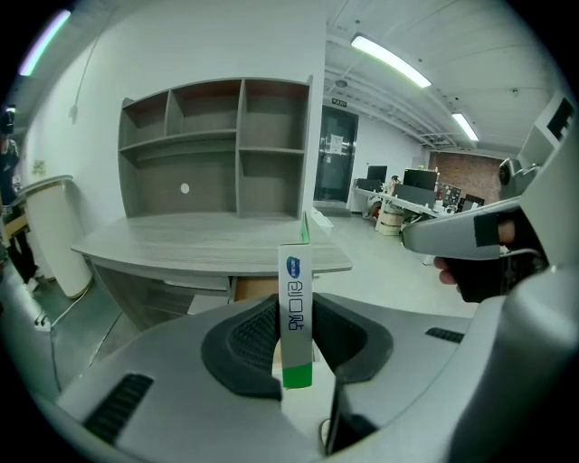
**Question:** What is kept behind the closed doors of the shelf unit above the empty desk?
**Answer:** The shelf unit has no doors; its compartments are open and empty.

**Question:** distance camera the box at (296, 302)
Answer in a sentence.
**Answer:** The camera depth at the box at (296, 302) is 87mm.

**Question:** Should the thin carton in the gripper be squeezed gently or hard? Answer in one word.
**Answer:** Gently

**Question:** distance from camera to the grey desk at (208, 242)? Answer in a sentence.
**Answer:** Along the camera's viewing axis, the grey desk at (208, 242) is 324mm out.

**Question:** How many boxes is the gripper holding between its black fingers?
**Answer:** The gripper is holding one box.

**Question:** What's the depth of point (308, 275) in this frame? Answer in a sentence.
**Answer:** The camera is separated from point (308, 275) by 91mm.

